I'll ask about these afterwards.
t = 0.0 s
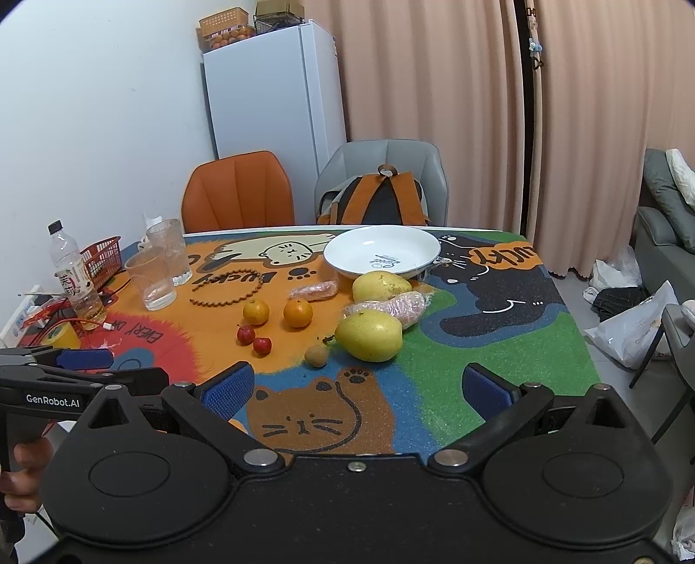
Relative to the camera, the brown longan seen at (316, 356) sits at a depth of 37.6 centimetres.
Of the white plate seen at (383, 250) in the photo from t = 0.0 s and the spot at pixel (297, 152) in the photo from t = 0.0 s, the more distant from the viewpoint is the spot at pixel (297, 152) in the photo from t = 0.0 s.
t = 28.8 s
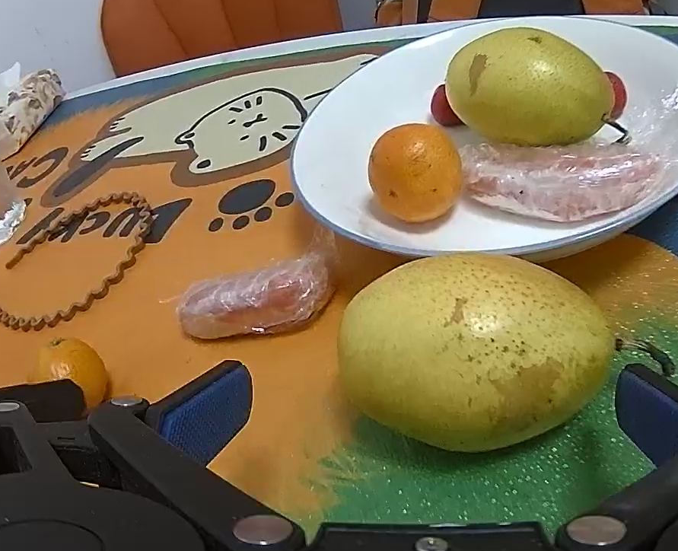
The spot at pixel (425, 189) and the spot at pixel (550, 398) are 11.4 centimetres apart.
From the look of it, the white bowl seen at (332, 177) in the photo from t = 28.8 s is 26.7 centimetres from the camera.
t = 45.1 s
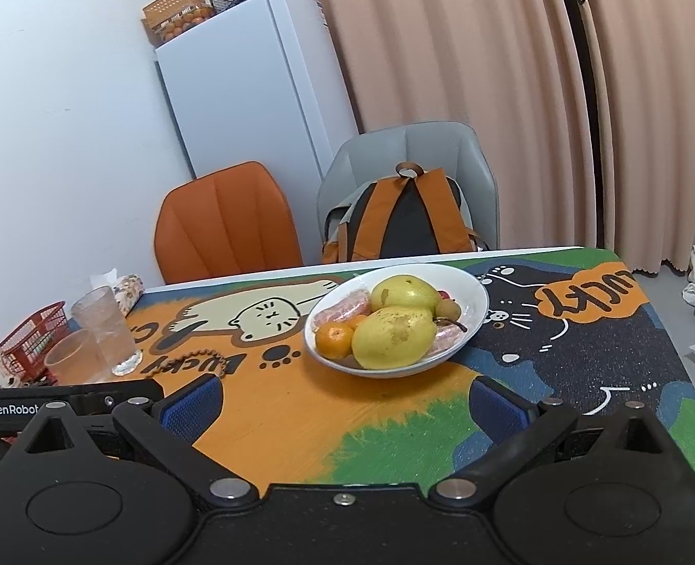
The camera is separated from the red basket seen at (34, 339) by 57.1 centimetres.
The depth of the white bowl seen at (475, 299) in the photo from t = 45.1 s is 40.6 centimetres.
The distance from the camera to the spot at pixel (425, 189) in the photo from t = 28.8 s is 23.2 centimetres.
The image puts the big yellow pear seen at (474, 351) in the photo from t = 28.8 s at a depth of 14.3 centimetres.
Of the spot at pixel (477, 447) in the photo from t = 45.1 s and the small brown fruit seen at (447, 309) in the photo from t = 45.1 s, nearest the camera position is the spot at pixel (477, 447) in the photo from t = 45.1 s.
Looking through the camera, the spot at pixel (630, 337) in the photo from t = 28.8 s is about 18.4 centimetres away.
